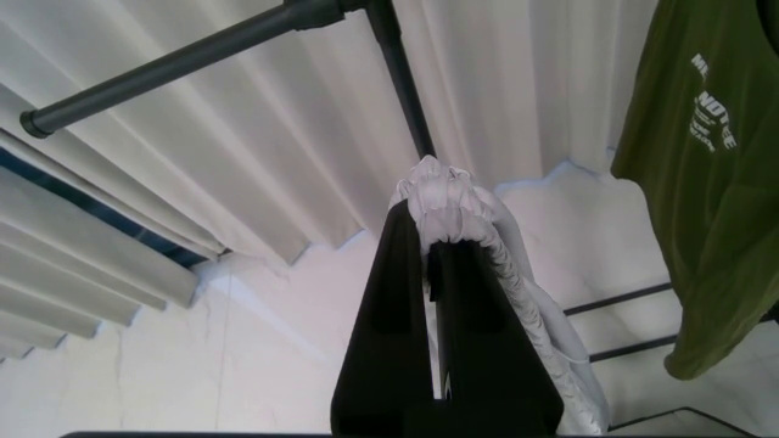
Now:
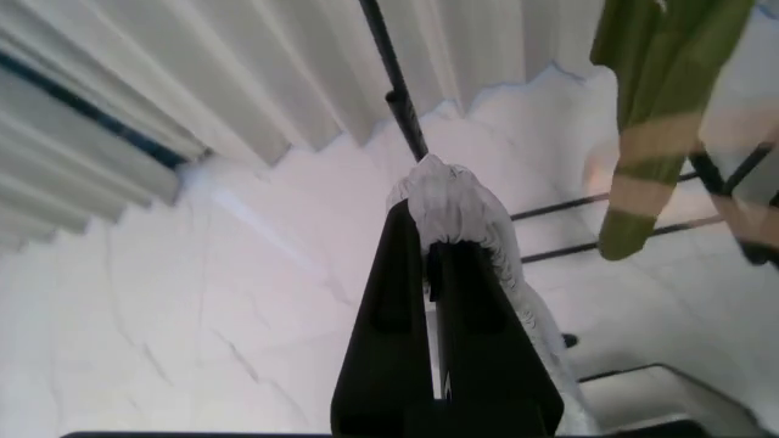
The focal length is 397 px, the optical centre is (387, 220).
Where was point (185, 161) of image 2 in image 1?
[204, 261]
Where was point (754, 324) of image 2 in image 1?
out of view
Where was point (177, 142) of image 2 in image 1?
[197, 244]
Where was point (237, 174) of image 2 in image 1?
[256, 272]
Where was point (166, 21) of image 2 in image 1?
[198, 137]
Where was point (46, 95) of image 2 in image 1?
[75, 206]
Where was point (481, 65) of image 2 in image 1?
[499, 163]
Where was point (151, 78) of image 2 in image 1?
[178, 187]
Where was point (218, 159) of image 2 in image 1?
[237, 258]
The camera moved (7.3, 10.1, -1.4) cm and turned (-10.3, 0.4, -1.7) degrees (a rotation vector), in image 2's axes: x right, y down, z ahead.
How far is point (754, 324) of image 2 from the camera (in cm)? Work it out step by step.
In image 1: out of view, so can't triangulate
Depth by eye ≈ 95.5 cm
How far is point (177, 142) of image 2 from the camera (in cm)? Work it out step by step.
In image 1: (197, 244)
Lens distortion: small
With the camera's turn undone = (197, 244) rotated by (10.3, -0.4, 1.7) degrees = (193, 167)
Disparity in y = 167 - 142 = 25 px
Pixels from centre = 167 - 220 = -53 px
Depth = (focal length * move down - pixels from centre * move ahead) / disparity = (397 * 10.1 - (-53) * (-1.4)) / 25 = (4009.7 - 74.2) / 25 = 3935.5 / 25 = 157.4 cm
